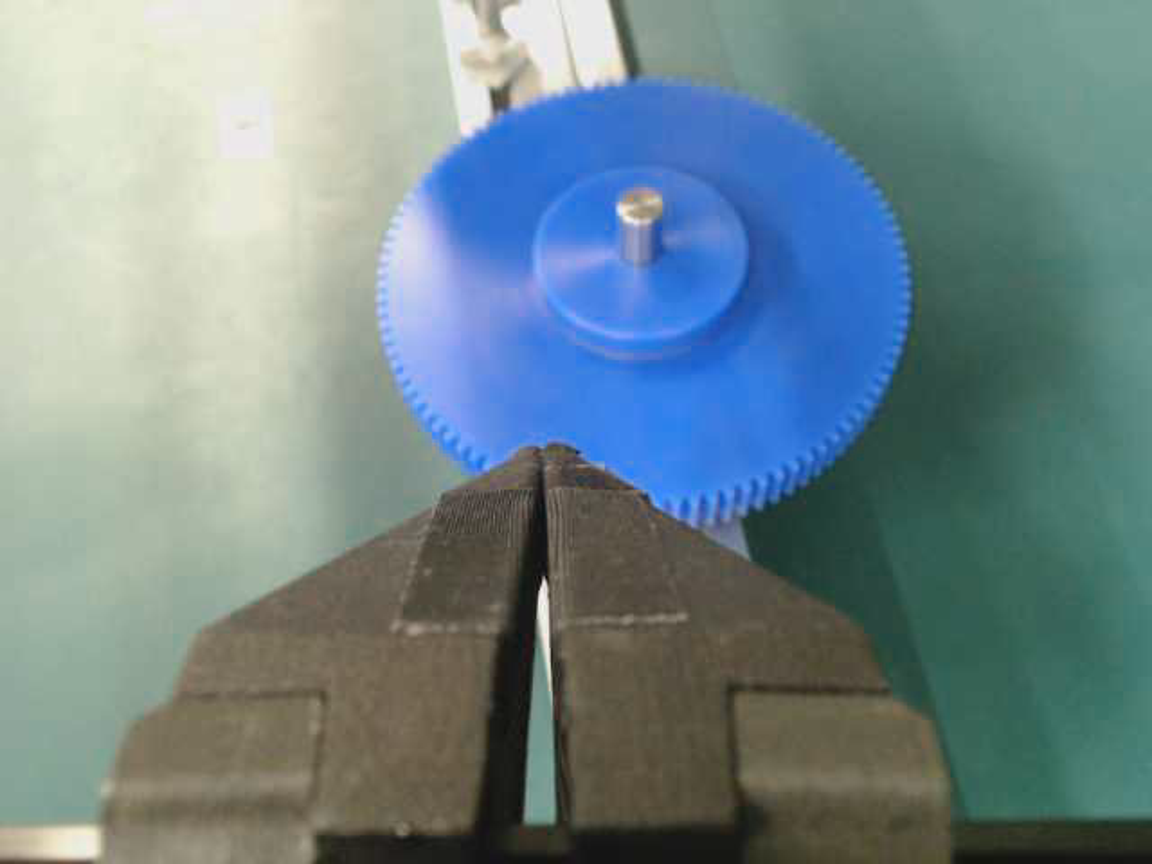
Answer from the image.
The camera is 0.33 m above the work surface.
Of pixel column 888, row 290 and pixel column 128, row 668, pixel column 128, row 668 is lower.
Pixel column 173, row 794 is 0.26 m above the work surface.
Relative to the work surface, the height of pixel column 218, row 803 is 0.26 m.
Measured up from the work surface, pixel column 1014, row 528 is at 0.00 m.
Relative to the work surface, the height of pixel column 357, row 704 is 0.26 m.
